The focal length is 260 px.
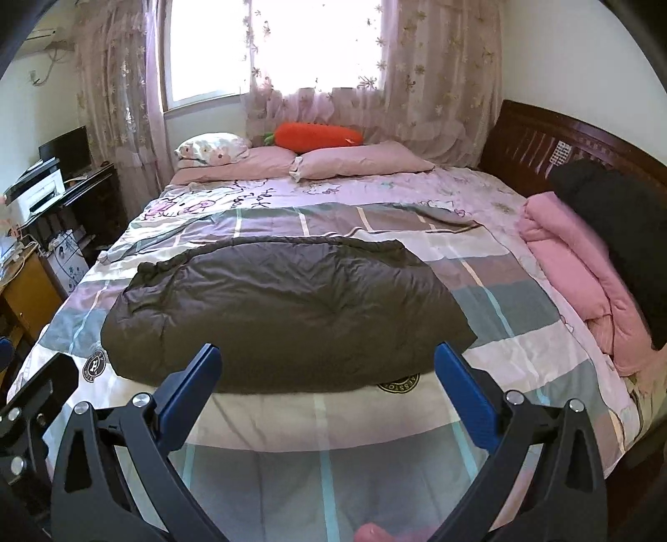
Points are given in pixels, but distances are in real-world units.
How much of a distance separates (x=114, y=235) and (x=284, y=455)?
6.752ft

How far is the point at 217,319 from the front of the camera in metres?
0.316

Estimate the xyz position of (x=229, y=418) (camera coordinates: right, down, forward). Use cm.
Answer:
(-15.4, 22.6, 33.0)

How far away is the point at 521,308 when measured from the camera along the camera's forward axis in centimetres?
48.1

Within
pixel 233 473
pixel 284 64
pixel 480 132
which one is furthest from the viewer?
pixel 480 132

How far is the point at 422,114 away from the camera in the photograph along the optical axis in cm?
130.7

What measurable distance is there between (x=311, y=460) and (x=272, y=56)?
1.696 meters

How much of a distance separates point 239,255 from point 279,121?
128.7 cm

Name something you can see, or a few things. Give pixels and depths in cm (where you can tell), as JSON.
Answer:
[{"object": "dark grey padded coat", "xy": [288, 321], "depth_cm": 32.7}, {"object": "bed", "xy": [566, 381]}, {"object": "carrot plush", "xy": [317, 136], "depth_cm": 128.6}, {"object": "folded pink blanket", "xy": [575, 267]}, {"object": "plaid quilt cover", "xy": [492, 300], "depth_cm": 50.6}]

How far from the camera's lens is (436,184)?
1091 mm

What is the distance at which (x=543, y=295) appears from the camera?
19.96 inches

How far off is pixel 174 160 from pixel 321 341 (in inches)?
69.10

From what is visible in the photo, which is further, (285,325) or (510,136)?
(510,136)

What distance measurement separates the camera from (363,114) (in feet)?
4.357

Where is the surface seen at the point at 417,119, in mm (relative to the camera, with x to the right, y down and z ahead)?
(546, -955, 1329)

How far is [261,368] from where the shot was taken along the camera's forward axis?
317 mm

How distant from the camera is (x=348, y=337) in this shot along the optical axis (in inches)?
13.13

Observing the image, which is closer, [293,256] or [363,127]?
[293,256]
